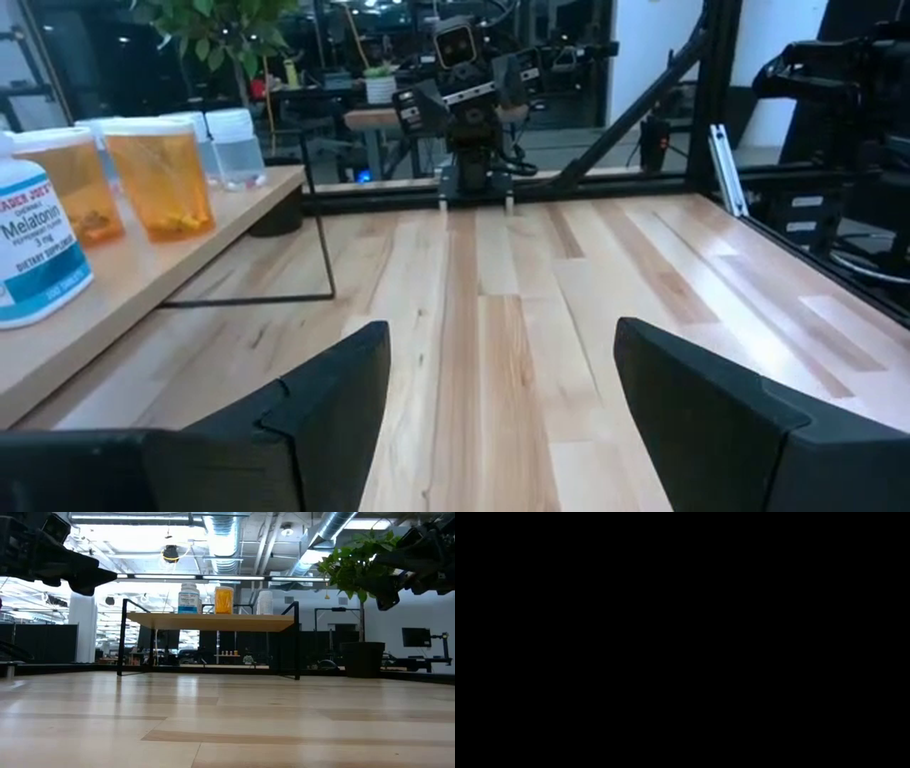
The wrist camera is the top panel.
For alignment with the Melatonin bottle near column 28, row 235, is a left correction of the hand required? Yes.
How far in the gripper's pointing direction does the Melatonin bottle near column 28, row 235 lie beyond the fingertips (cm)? Around 8.7 centimeters.
